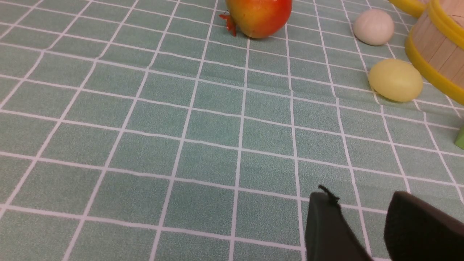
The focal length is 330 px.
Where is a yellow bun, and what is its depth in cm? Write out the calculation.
Location: (395, 78)
Edge pixels: (387, 98), (405, 61)
Size in pixels = √((405 − 387)² + (98 − 61)²) = 41 px
Real size ≈ 4.2 cm
Distance from the camera = focal length × real size ÷ size in pixels = 330 × 4.2 ÷ 41 = 33.8 cm
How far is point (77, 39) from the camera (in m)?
0.342
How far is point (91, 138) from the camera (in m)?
0.258
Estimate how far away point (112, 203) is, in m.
0.224
